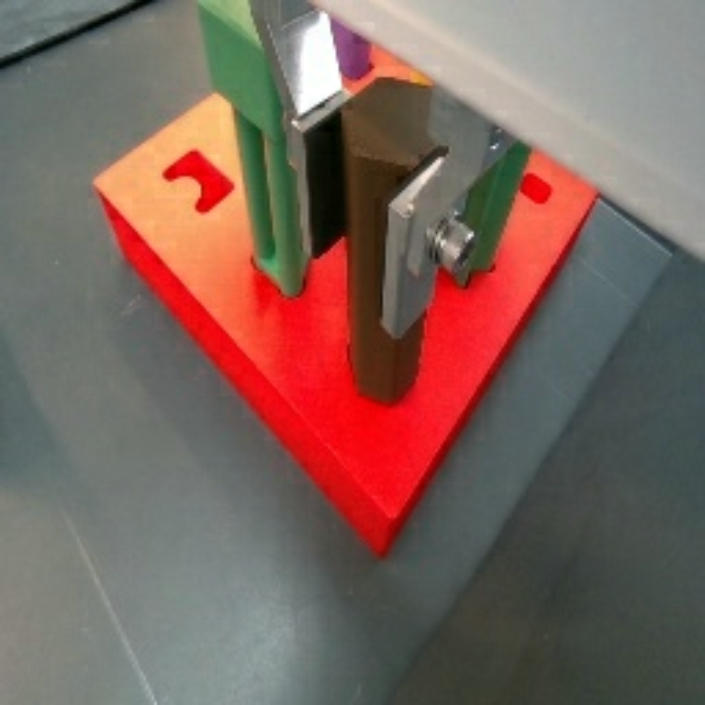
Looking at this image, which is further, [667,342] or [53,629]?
[667,342]

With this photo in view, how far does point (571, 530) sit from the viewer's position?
0.641 ft

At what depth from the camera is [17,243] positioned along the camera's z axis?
0.979 feet

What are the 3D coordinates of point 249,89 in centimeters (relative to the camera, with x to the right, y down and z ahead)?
(-3.3, -6.9, 15.0)

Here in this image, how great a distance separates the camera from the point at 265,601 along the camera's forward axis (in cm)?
20.8

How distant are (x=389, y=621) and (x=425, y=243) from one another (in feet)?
0.49

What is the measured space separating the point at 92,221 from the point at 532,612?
1.085 feet

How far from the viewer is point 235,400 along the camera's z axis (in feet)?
0.83

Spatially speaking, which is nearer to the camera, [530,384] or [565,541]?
[565,541]

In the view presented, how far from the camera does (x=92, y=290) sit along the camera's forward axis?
0.28m

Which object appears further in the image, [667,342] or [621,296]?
[621,296]

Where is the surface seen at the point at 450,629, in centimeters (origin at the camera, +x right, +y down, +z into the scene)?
(4.8, 9.5, 19.4)

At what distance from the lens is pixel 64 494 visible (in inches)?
8.89

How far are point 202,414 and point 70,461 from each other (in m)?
0.07

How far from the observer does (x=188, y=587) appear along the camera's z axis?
0.686 ft

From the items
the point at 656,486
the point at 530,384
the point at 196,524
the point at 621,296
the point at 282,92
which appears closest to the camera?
the point at 282,92

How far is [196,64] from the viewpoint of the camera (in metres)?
0.40

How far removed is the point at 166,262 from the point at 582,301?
26.7 centimetres

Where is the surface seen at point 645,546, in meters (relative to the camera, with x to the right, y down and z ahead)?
(0.121, 0.059, 0.171)

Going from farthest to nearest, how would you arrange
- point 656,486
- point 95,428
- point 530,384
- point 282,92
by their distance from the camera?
point 530,384
point 95,428
point 656,486
point 282,92

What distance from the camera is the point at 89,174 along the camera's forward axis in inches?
12.99

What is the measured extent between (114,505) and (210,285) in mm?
101

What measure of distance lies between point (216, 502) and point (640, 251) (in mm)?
321
